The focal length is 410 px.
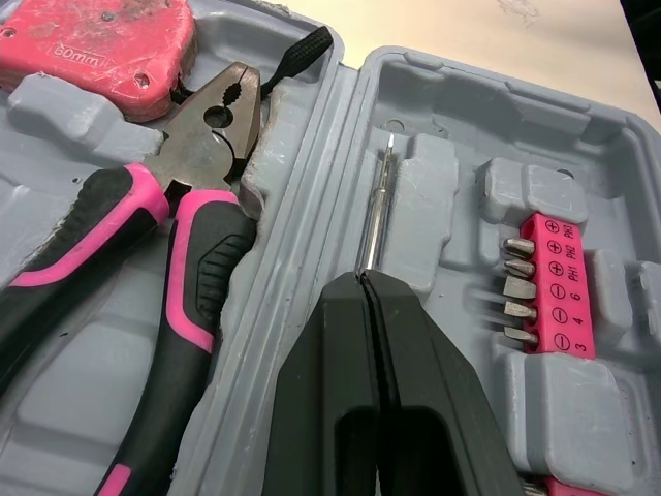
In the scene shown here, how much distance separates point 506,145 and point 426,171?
4.7cm

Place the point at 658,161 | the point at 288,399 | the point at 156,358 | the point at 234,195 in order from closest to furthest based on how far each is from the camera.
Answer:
the point at 288,399 → the point at 156,358 → the point at 234,195 → the point at 658,161

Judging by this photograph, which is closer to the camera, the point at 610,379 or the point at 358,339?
the point at 358,339

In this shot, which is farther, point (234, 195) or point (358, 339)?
point (234, 195)

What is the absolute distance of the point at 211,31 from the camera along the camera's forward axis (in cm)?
15.6

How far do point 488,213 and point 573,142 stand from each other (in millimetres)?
60

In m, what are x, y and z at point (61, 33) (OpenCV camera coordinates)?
(-0.089, -0.071, 0.132)

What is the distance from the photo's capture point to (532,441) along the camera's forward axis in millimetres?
96

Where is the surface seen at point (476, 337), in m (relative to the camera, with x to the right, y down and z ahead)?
(0.042, 0.026, 0.116)

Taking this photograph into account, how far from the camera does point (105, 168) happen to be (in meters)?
0.109

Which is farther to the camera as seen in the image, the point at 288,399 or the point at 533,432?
the point at 533,432

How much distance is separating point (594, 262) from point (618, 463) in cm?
5.7

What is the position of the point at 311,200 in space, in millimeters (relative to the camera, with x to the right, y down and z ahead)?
(-6, -14, 119)

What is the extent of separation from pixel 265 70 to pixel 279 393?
133mm

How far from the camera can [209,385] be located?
0.092 meters

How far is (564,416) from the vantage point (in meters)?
0.097

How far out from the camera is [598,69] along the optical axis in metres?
0.199

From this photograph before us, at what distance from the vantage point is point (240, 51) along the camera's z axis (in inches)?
6.21

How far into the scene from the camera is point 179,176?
0.378 ft

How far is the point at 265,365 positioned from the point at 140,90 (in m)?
0.097

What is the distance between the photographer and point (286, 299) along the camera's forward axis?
10.2cm

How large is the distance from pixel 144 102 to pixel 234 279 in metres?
0.070

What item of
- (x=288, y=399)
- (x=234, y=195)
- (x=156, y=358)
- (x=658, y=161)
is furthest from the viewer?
(x=658, y=161)
